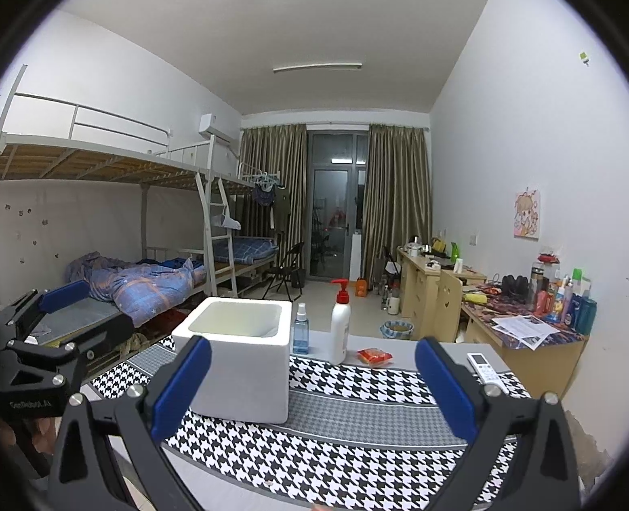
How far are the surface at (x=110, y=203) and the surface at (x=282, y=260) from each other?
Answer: Roughly 2.88 metres
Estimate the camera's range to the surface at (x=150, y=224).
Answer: Roughly 2.44 metres
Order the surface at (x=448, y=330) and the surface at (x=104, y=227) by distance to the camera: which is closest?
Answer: The surface at (x=448, y=330)
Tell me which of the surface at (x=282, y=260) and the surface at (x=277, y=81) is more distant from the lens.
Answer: The surface at (x=282, y=260)
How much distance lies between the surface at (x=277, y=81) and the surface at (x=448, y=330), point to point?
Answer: Roughly 3.73 metres
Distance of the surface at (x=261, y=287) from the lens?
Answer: Roughly 3.62 metres
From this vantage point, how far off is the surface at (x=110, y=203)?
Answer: Roughly 1.84 metres
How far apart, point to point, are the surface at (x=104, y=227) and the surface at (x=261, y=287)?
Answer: Roughly 2.37 metres
